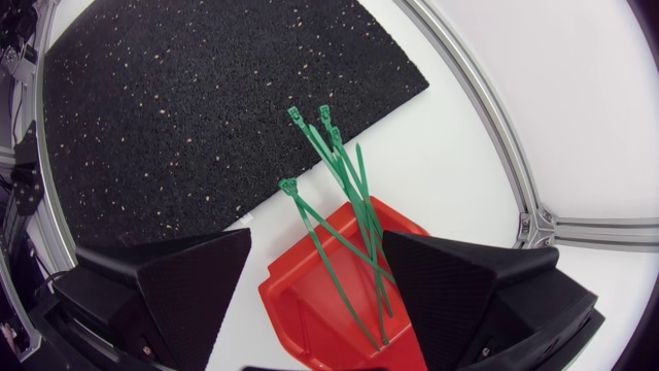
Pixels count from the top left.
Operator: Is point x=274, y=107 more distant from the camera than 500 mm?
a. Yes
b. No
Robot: b
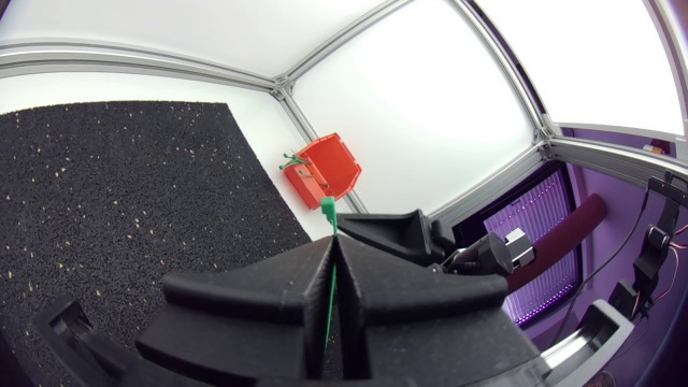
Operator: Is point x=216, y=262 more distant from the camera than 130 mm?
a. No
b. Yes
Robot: b
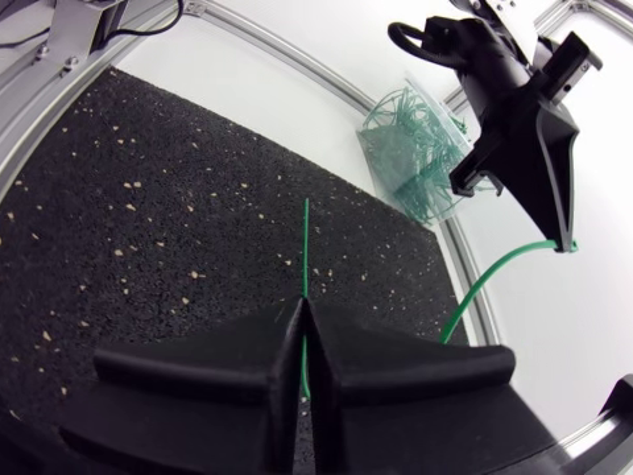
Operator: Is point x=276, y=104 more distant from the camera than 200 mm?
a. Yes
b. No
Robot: a
